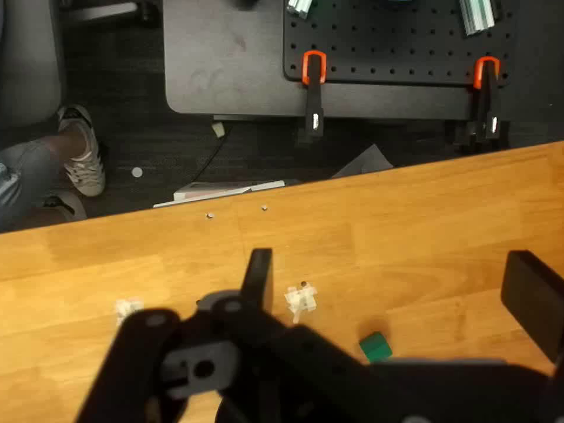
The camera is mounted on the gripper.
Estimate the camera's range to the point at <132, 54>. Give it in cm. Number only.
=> 131.4
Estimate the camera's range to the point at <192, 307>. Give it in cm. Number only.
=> 64.9
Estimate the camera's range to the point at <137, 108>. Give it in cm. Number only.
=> 133.1
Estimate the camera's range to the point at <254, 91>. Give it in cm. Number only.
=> 53.5
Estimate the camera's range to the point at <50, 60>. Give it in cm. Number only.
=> 89.7
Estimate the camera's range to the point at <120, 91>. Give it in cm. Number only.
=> 132.6
